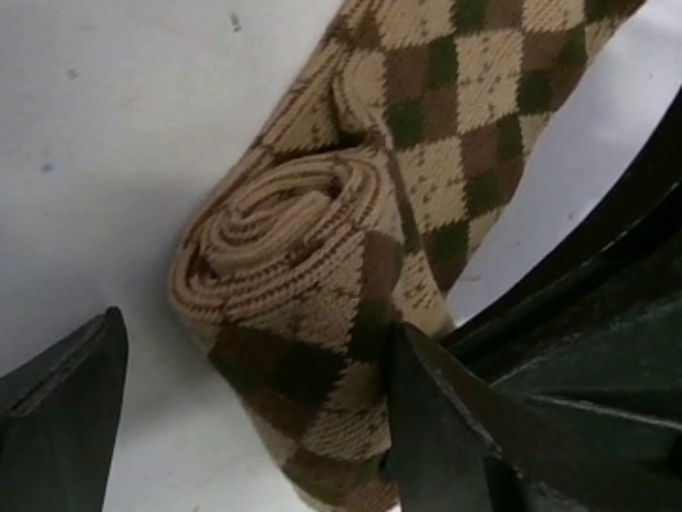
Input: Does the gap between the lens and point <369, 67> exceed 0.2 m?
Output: no
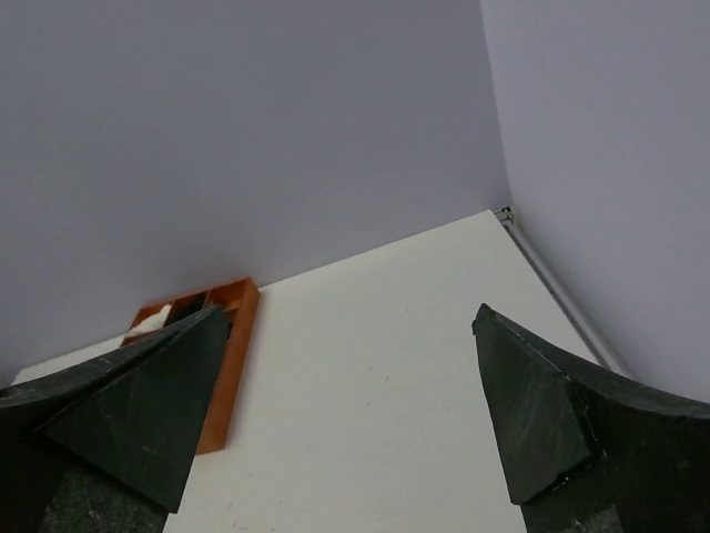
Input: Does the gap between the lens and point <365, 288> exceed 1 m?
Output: no
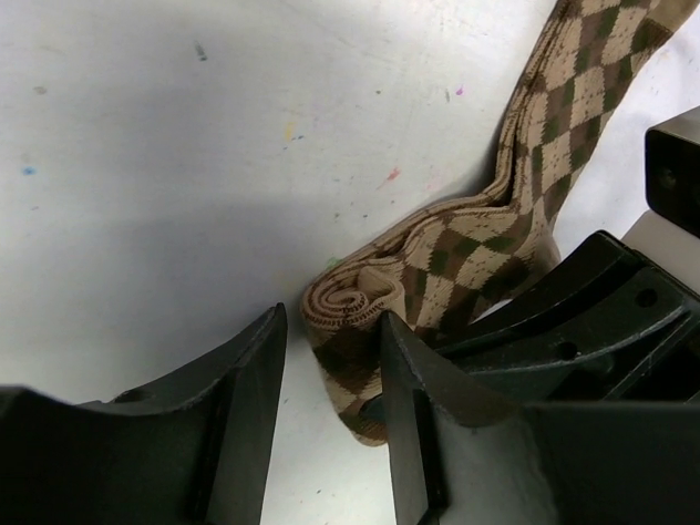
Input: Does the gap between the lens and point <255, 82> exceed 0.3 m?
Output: no
